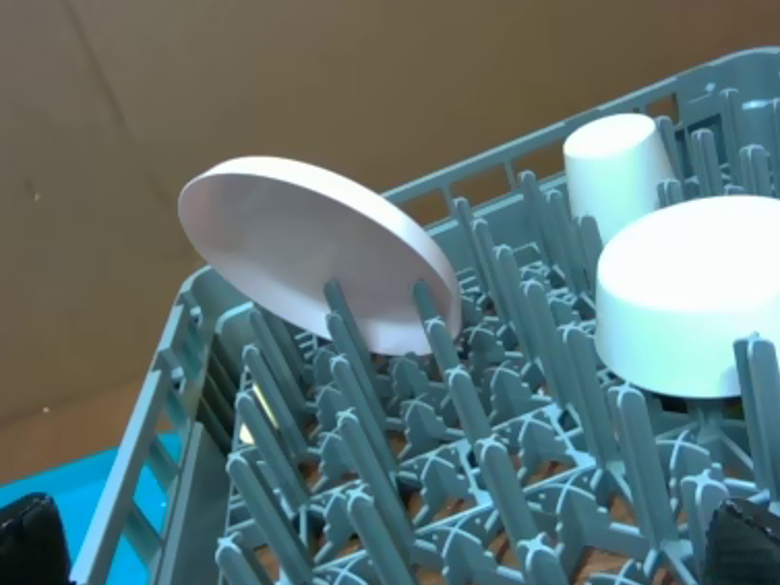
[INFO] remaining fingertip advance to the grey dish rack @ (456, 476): 196 millimeters
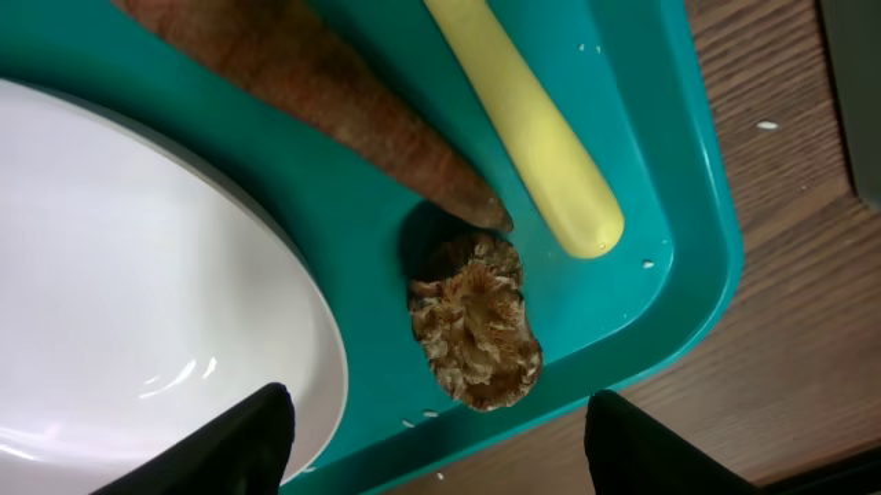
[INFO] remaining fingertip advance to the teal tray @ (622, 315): 75 millimeters
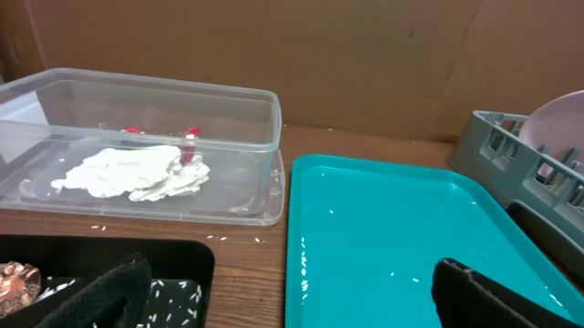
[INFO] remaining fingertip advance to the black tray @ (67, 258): 115 millimeters
